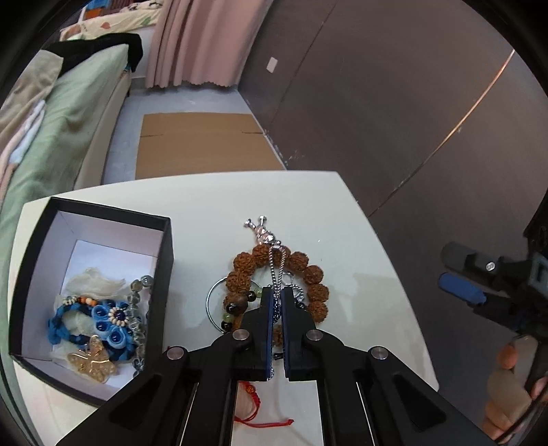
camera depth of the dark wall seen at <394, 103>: 0.459 metres
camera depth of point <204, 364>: 0.060 metres
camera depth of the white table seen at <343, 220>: 0.253 metres
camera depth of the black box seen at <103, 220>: 0.106 metres
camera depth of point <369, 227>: 0.264 metres
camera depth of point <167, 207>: 0.178 metres
